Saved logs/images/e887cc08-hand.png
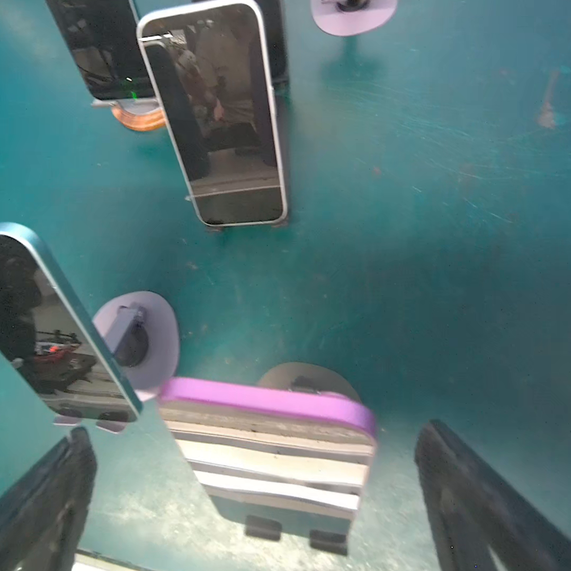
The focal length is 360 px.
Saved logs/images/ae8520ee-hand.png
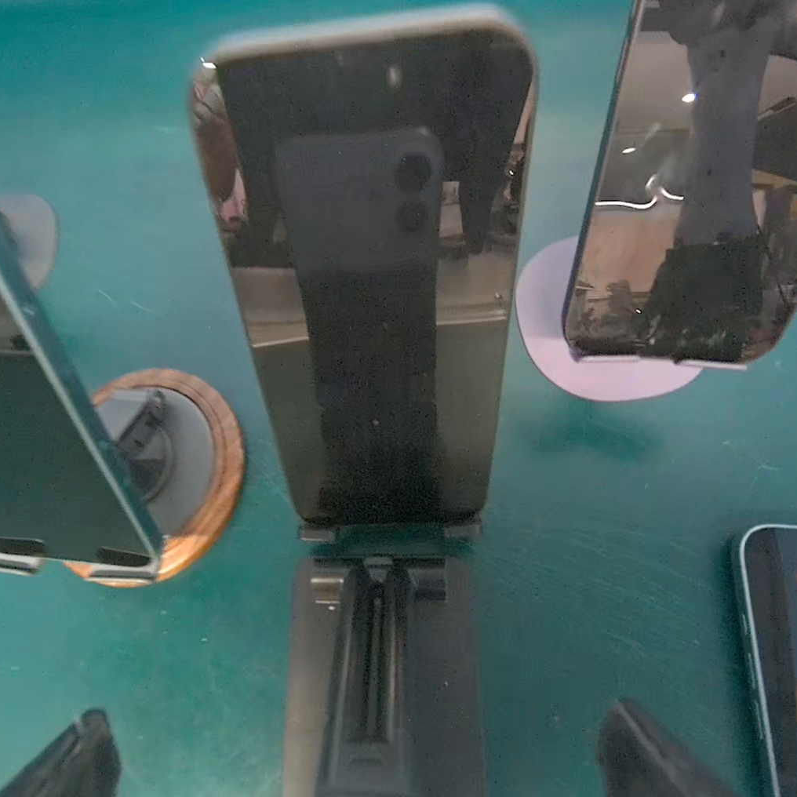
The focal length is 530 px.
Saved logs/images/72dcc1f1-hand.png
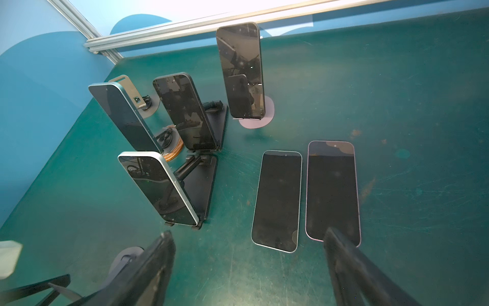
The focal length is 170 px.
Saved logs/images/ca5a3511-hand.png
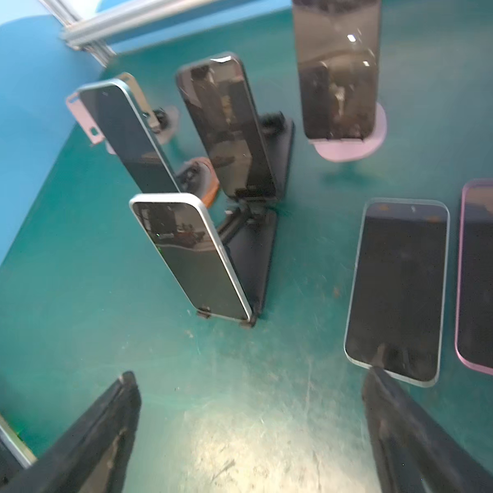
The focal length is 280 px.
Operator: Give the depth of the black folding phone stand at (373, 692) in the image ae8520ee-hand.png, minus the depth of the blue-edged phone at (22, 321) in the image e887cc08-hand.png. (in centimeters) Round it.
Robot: -4 cm
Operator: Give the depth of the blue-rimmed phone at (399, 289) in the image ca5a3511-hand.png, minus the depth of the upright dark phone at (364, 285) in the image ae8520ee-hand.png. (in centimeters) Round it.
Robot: 11 cm
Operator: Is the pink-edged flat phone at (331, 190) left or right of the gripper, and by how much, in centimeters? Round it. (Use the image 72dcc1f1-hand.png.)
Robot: 14 cm to the right
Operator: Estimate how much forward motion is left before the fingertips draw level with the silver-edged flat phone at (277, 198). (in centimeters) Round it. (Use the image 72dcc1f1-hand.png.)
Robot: 15 cm
